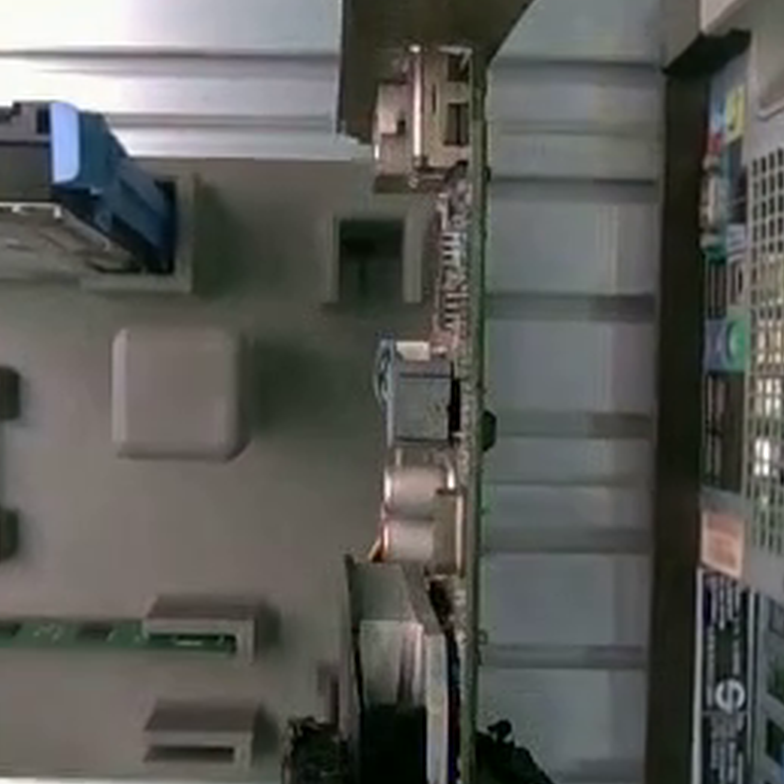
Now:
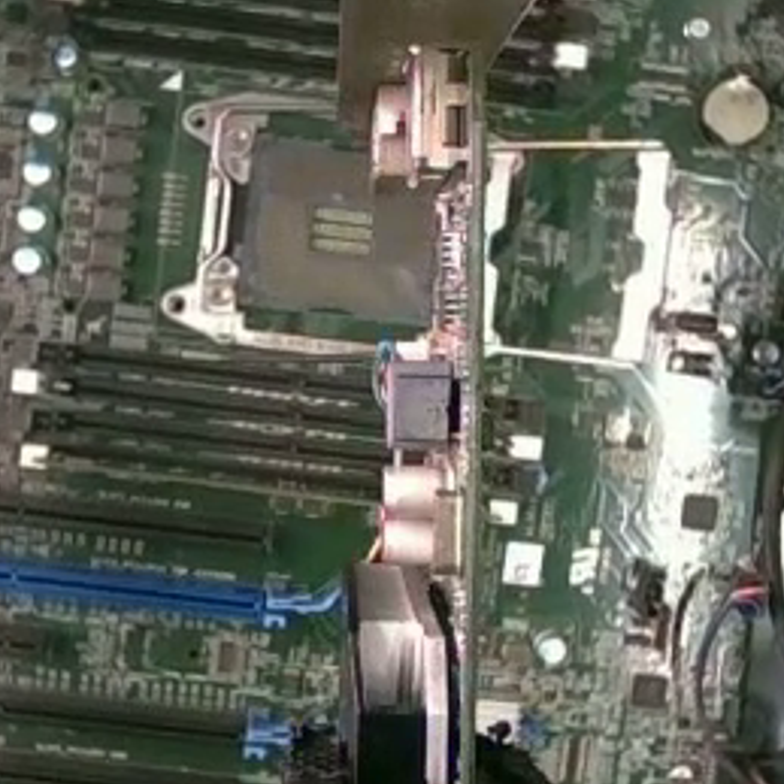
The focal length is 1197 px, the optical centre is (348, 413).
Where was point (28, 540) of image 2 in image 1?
out of view
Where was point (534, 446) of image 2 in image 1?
out of view
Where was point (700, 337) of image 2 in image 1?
out of view
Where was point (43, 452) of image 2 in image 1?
out of view
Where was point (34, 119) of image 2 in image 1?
out of view
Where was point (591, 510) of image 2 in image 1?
out of view
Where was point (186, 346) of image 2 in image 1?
out of view
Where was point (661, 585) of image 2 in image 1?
out of view
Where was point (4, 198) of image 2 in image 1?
out of view
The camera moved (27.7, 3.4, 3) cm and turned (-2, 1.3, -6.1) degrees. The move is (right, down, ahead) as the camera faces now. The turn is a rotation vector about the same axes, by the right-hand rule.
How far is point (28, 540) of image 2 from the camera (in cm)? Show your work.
In image 1: out of view, so can't triangulate
Estimated depth ≈ 36.6 cm
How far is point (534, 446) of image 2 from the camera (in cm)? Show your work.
In image 1: out of view, so can't triangulate
Estimated depth ≈ 35.3 cm
